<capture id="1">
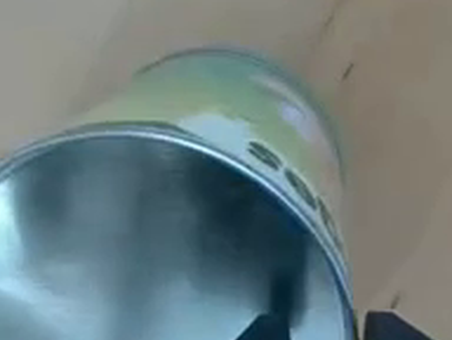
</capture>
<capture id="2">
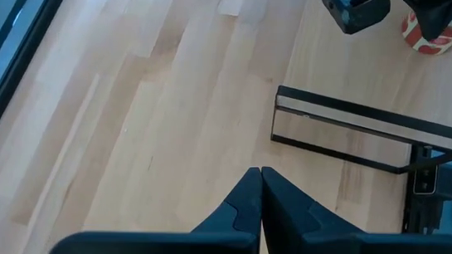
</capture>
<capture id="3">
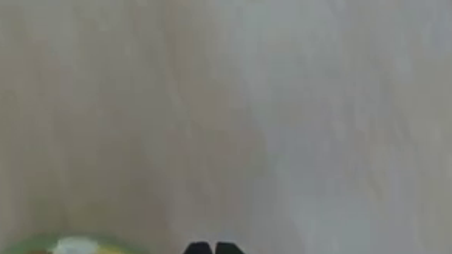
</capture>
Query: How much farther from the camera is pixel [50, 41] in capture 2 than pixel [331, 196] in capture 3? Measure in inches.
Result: 16.9 inches
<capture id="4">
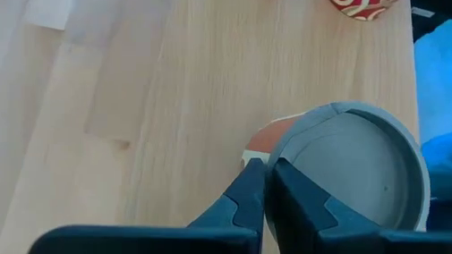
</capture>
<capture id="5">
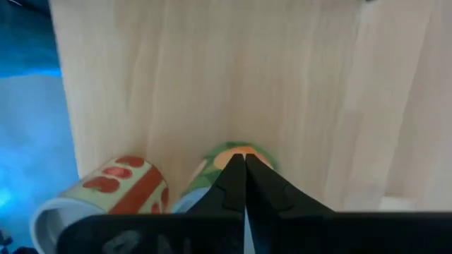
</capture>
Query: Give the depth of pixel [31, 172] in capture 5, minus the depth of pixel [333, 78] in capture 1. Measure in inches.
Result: 48.9 inches
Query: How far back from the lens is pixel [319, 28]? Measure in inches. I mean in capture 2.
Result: around 12.7 inches
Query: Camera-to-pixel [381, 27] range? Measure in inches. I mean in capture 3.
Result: around 4.6 inches
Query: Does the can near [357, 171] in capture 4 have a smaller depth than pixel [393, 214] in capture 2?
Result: yes
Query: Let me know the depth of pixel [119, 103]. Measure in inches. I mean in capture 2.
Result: around 19.5 inches
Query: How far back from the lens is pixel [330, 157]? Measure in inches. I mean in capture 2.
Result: around 16.6 inches
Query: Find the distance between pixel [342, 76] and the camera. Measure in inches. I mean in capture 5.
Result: around 5.4 inches
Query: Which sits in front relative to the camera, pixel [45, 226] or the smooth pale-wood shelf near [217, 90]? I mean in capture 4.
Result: the smooth pale-wood shelf near [217, 90]
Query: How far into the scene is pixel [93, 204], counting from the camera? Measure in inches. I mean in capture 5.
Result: around 5.1 inches
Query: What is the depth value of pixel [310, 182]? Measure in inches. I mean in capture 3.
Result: around 4.9 inches
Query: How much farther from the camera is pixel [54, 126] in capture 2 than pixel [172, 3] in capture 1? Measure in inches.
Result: 11.7 inches
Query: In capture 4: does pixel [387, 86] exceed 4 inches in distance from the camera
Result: yes
